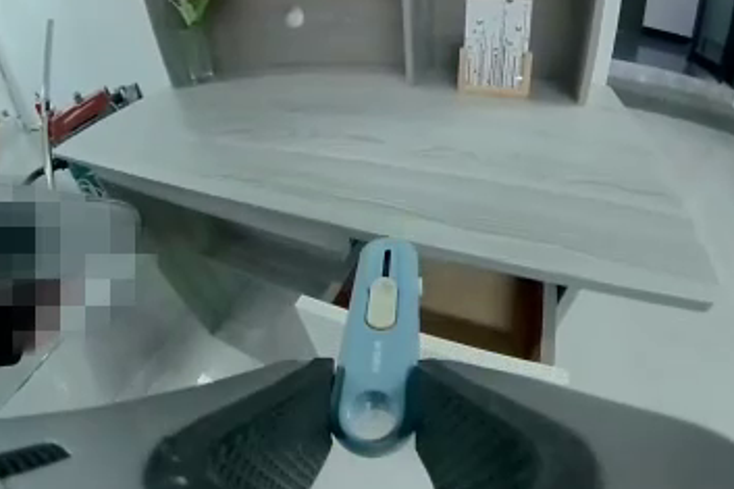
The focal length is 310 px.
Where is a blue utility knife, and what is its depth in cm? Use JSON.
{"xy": [377, 336], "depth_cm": 12.5}
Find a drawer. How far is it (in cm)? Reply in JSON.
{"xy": [473, 304], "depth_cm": 31.4}
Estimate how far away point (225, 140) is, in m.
0.379
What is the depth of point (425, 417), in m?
0.100
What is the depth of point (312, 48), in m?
0.643
